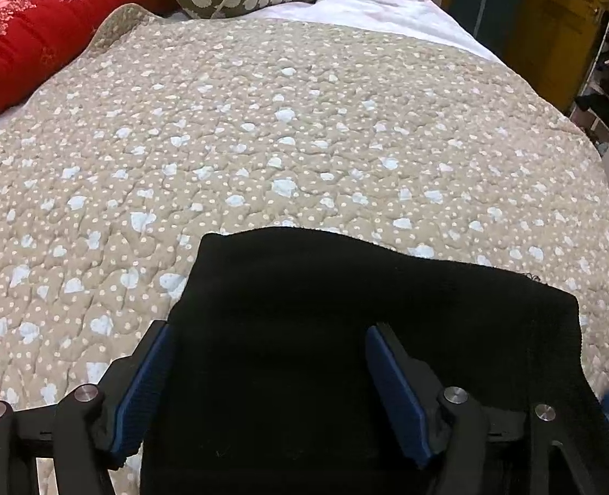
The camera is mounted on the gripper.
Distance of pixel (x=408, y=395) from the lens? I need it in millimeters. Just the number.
79

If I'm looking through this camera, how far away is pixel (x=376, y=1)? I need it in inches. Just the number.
28.3

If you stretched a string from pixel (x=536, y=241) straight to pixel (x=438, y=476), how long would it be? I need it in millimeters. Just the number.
246

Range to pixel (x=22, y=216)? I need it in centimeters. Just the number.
17.7

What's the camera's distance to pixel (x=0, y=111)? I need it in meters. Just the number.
0.260

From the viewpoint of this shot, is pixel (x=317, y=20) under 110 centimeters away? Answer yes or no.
yes

